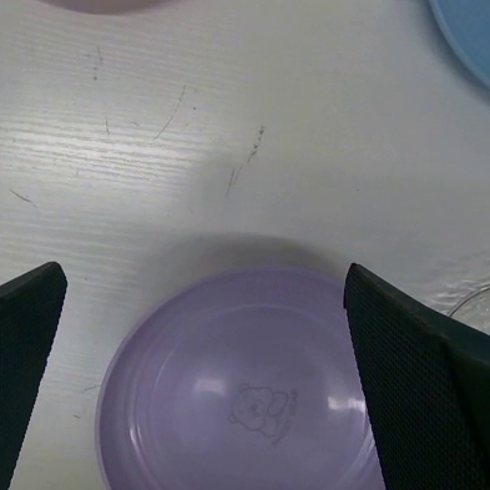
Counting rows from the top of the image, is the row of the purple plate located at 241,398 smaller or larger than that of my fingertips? larger
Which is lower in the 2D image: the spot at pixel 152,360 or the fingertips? the spot at pixel 152,360
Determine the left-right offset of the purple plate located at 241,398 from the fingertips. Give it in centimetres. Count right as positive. 1.8
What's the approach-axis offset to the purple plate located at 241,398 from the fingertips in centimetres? 2.4
